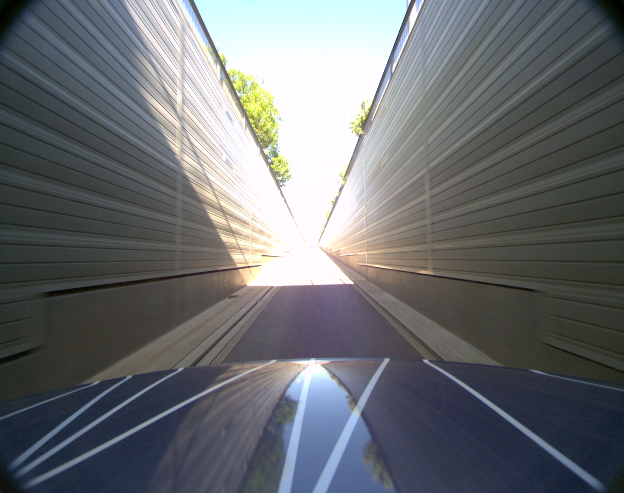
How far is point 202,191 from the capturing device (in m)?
5.27

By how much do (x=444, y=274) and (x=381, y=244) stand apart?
3.54 meters

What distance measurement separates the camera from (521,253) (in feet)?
7.63

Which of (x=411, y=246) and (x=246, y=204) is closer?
(x=411, y=246)

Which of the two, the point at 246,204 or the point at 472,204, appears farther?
the point at 246,204

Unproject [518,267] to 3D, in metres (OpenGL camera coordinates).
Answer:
(2.21, -0.20, -2.35)

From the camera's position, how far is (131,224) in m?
3.20

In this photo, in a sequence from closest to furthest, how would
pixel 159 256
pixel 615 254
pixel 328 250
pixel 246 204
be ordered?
pixel 615 254
pixel 159 256
pixel 246 204
pixel 328 250

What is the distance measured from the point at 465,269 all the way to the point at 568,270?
4.34 feet

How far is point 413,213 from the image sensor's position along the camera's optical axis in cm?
480

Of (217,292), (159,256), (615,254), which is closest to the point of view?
(615,254)

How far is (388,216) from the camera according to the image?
644 centimetres

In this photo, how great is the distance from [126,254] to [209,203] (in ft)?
8.75

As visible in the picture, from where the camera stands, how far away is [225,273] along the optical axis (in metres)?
6.56

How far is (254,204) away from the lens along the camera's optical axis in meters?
9.85

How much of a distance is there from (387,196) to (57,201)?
6.45 meters

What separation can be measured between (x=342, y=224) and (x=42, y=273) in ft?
50.2

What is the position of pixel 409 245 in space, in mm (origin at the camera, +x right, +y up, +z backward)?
(2213, 77, -5016)

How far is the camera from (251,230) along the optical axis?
919 cm

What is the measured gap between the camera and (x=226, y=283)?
6.62 meters

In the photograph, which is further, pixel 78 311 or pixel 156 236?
pixel 156 236

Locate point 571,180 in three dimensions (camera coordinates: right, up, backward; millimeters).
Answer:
(2194, 580, -1861)

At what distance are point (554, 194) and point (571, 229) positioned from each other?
348mm
